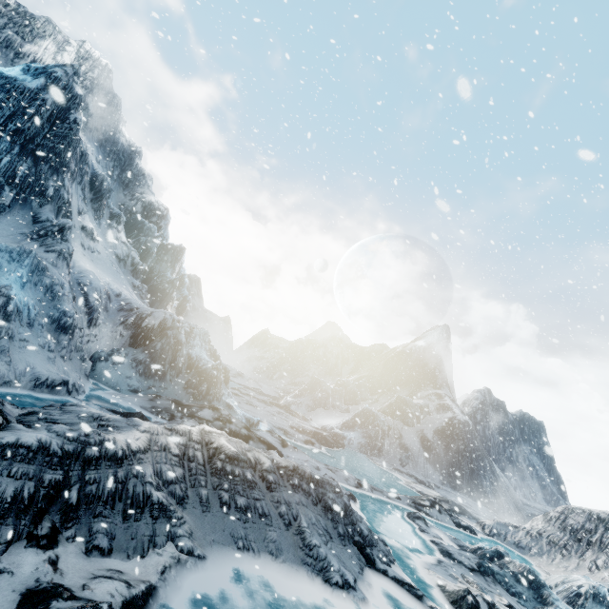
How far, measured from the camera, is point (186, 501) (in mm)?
7379

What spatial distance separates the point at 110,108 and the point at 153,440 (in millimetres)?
44379

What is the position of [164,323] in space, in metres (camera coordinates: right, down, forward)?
(-9.89, 1.31, 21.45)

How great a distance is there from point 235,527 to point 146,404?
1025 cm

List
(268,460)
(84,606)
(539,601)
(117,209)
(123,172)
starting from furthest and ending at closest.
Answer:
(123,172)
(117,209)
(539,601)
(268,460)
(84,606)

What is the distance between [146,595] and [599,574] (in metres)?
28.2

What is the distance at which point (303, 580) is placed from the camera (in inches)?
284

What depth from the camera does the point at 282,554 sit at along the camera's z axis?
764 centimetres

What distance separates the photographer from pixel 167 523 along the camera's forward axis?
6.42 m

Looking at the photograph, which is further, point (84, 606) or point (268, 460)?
point (268, 460)

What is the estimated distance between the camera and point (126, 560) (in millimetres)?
5363

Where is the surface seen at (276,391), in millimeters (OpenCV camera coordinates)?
(-7162, 22214, 77688)

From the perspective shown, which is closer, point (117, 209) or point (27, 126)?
point (27, 126)

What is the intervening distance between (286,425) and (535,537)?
21.5 meters

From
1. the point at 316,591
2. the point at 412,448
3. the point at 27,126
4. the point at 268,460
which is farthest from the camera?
the point at 412,448

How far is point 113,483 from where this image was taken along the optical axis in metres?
6.25

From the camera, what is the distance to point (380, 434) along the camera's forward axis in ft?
141

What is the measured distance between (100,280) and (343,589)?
73.9 feet

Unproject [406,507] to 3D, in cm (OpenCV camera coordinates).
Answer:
(666, 1323, 1983)

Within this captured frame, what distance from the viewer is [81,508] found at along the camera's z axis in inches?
217

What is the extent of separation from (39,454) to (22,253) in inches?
488

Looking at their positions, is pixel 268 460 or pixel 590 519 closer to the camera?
pixel 268 460

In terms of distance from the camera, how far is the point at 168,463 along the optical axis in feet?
25.7
